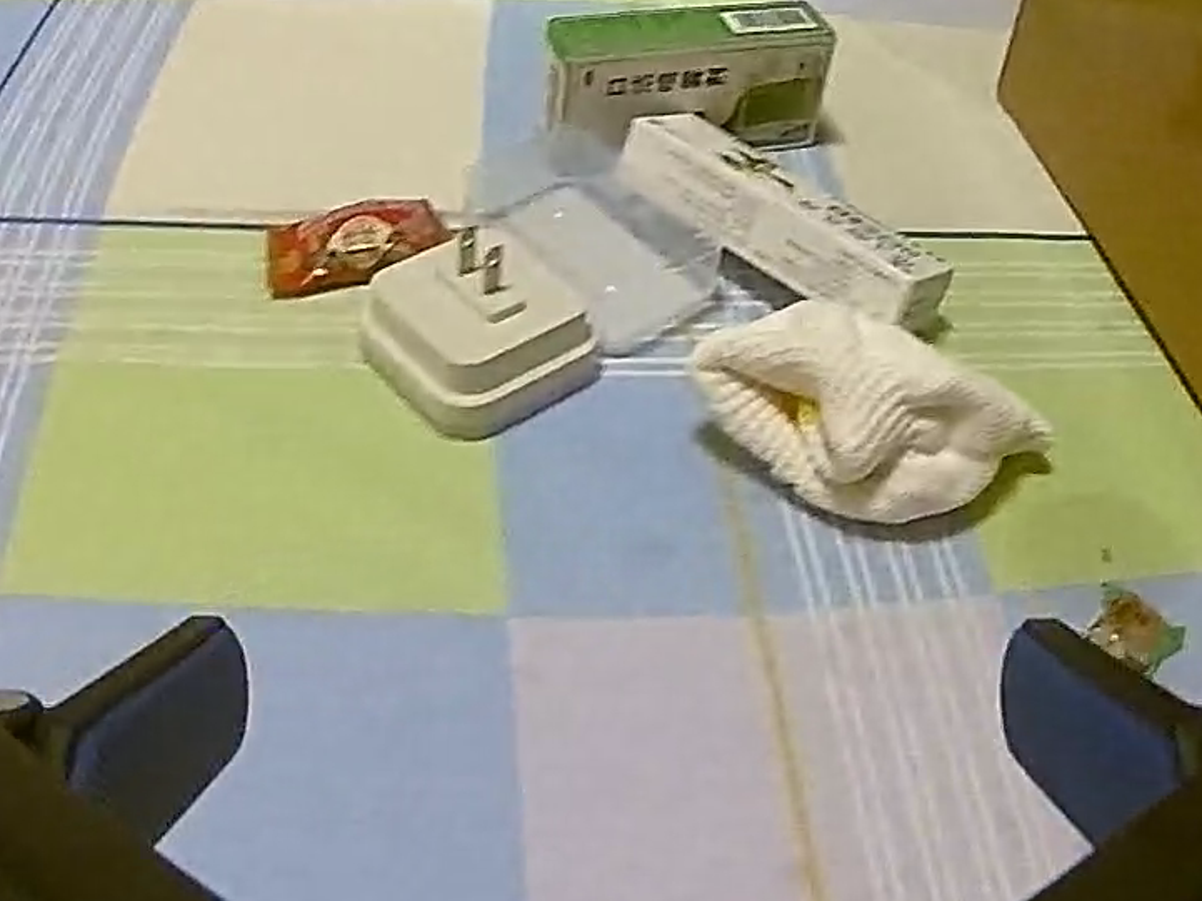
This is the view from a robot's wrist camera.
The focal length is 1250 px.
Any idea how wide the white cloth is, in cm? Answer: about 6.0 cm
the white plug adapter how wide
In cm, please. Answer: about 6.6 cm
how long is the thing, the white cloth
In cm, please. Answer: about 9.6 cm
